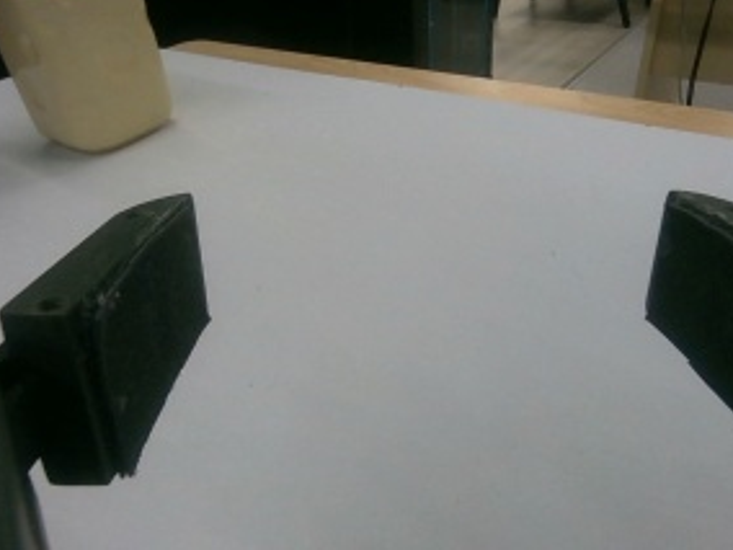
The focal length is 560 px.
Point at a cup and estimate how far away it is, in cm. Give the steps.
Location: (73, 34)
Endpoints: (13, 77), (153, 34)
Span in the image = √((153 - 13)² + (77 - 34)²) = 146 px
Physical span ≈ 10.0 cm
Depth = focal length × physical span / span in the image = 560 × 10.0 / 146 = 38.4 cm
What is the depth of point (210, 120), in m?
0.448
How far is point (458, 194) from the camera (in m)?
0.323
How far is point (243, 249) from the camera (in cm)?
29.4
